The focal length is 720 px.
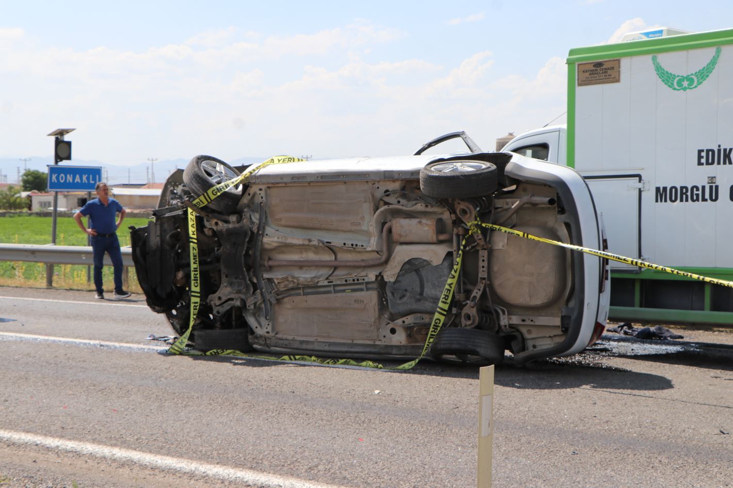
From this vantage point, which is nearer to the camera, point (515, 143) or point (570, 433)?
point (570, 433)

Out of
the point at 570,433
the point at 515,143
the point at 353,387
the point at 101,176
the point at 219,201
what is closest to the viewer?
the point at 570,433

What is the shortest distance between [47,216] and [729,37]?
2743 inches

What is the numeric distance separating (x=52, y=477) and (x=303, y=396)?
6.21 ft

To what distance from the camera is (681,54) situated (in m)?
6.99

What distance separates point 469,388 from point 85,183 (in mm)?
11472

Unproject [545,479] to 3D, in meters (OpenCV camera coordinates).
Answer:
(0.92, 1.22, 3.73)

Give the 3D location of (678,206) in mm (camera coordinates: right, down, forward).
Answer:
(3055, -369, 7070)

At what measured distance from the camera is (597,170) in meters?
7.50

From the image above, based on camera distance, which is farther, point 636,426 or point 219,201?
point 219,201

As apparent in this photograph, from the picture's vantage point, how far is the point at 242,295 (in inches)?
273

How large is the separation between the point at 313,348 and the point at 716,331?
491cm

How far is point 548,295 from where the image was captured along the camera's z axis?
5.91 m

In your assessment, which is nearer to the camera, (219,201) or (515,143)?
(219,201)

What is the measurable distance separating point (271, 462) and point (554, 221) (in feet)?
10.4

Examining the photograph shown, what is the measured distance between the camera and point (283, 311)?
22.5ft

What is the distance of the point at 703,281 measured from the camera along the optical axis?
22.9 feet

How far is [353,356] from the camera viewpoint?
6551 mm

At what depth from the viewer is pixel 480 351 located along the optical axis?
5.83m

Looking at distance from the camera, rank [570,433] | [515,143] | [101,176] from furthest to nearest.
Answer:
1. [101,176]
2. [515,143]
3. [570,433]

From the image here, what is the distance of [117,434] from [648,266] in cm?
390

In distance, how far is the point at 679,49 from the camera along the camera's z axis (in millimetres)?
6980

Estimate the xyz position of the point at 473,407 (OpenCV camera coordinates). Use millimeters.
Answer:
(735, 1128, 4977)
